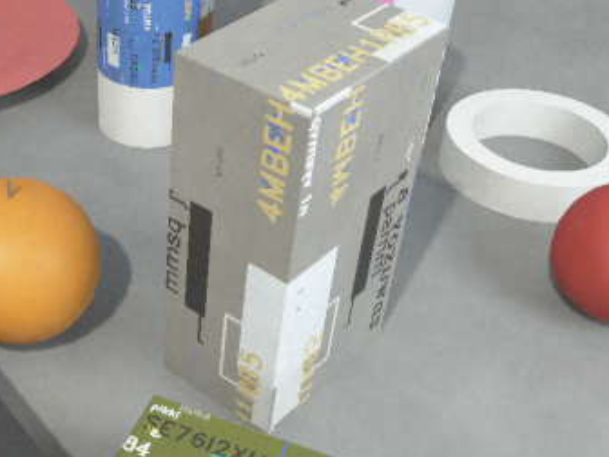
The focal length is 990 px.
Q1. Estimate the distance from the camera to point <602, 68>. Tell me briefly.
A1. Approximately 28.7 inches.

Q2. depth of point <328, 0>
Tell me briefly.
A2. About 15.6 inches from the camera.

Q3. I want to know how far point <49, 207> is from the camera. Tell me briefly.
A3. Approximately 16.5 inches.

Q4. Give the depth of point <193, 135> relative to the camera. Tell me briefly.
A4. 14.4 inches from the camera.

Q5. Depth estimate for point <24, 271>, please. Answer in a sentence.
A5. That's 15.9 inches.

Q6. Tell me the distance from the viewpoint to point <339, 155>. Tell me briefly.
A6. Looks like 14.1 inches.

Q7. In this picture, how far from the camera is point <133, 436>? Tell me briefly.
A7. Close to 14.3 inches.

